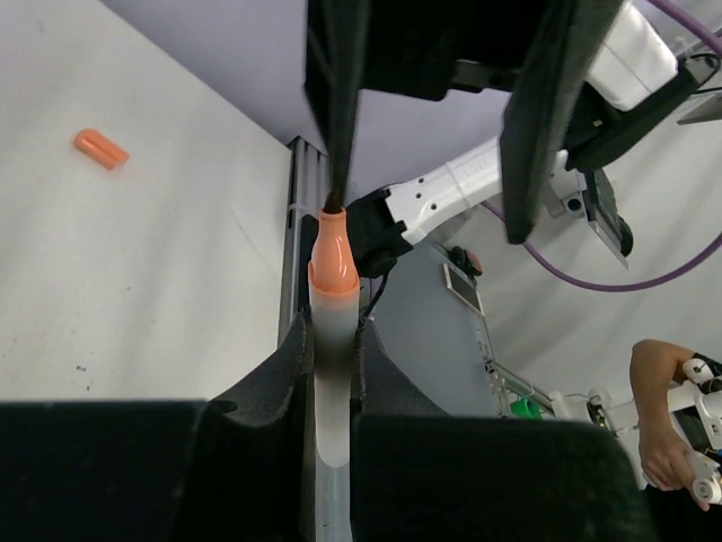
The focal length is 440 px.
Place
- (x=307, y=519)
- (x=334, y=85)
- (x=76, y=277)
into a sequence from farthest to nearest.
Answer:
(x=76, y=277) → (x=334, y=85) → (x=307, y=519)

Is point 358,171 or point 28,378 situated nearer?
point 28,378

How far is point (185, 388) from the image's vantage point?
383 millimetres

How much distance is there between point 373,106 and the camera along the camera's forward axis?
73.4 centimetres

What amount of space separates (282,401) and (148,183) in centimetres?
45.2

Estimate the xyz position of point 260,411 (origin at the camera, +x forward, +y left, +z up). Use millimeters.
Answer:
(72, 16, -22)

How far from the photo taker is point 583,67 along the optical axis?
0.129m

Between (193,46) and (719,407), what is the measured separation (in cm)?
114.3

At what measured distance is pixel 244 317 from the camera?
0.476 meters

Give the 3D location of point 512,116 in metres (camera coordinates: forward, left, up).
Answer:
(0.157, -0.055, 0.056)

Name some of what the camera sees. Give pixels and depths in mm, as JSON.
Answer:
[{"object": "thick greyish translucent pen", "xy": [335, 340], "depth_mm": 127}, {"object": "orange cap", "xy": [99, 148], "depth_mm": 418}]

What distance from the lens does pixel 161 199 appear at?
46.6 cm

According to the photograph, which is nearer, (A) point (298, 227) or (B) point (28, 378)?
(B) point (28, 378)

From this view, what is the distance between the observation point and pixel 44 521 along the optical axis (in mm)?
29

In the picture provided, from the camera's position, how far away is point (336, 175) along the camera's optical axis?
129mm

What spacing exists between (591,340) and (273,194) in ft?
4.629

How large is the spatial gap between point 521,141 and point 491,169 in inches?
13.50

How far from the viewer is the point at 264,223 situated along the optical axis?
58.1 cm
